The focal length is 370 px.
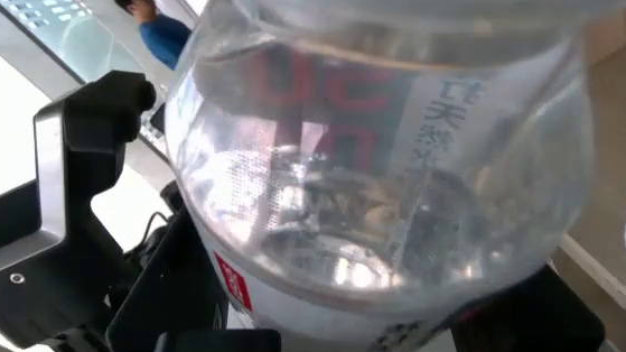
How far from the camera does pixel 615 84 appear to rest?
68.9 centimetres

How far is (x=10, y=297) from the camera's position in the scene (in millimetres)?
215

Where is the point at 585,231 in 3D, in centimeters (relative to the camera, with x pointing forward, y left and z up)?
(53.2, -38.5, -7.8)

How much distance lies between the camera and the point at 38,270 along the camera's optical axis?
0.212 m

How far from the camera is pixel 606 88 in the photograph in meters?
0.695

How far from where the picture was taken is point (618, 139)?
0.600 meters

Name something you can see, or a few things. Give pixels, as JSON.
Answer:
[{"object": "clear bottle", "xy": [385, 164]}]

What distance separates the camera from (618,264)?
48.1 centimetres

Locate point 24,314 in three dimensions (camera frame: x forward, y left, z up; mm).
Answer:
(225, 189, -91)

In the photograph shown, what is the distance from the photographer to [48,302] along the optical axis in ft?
0.735

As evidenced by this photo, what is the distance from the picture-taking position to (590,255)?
0.508 m
